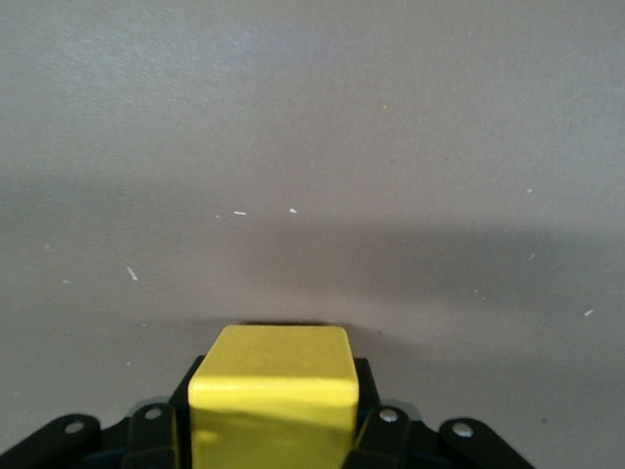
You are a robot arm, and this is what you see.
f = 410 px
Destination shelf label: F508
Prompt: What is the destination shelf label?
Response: The destination shelf label is F508.

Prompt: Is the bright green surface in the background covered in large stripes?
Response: No, it's grey with small specks.

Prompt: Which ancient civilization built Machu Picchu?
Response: Machu Picchu was built by the Inca, in the 15th century.

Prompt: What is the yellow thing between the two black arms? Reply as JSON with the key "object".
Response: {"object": "block"}

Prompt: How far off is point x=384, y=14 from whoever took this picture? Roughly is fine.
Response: 15 cm

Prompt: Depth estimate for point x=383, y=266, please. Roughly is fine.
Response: 17 cm

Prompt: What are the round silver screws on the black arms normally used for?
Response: Fastening parts together

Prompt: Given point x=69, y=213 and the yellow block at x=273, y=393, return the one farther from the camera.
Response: point x=69, y=213

